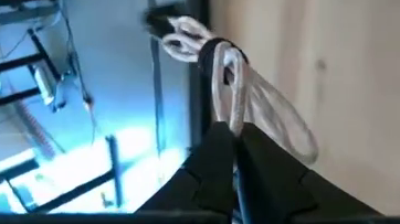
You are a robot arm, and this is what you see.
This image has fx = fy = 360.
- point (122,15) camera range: 213.8 cm
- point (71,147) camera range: 361.6 cm
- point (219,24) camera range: 32.9 cm
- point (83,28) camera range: 259.9 cm
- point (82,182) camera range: 347.8 cm
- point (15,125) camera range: 362.9 cm
